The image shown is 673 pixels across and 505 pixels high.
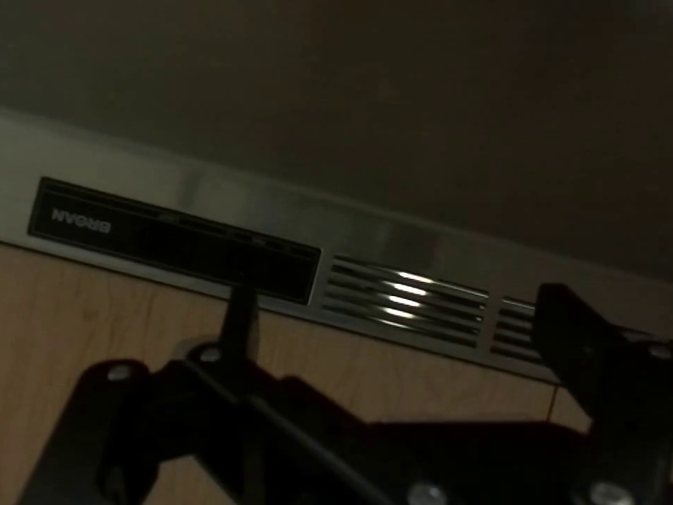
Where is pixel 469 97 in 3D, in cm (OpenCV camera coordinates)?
(4.3, -5.0, 17.1)

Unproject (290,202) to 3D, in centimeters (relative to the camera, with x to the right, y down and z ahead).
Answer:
(-2.3, -2.5, 25.8)

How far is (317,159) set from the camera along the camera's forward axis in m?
0.230

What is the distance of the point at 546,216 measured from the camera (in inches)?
9.31

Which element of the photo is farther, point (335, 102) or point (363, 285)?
point (363, 285)

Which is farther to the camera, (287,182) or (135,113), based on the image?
(287,182)

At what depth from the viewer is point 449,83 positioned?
0.547 ft

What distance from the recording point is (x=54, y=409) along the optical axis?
25.0 centimetres

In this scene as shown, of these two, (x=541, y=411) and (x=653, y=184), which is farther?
(x=541, y=411)

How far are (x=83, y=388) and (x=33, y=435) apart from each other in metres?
0.195

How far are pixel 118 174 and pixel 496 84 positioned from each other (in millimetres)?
181

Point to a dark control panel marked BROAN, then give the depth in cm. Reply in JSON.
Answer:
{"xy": [173, 238], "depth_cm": 25.3}

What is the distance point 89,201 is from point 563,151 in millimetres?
213

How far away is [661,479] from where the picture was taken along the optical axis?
74mm

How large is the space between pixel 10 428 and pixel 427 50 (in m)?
0.259

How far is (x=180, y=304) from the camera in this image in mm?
256

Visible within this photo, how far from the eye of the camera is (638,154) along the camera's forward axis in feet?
0.597

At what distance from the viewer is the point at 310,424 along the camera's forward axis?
8.5 cm
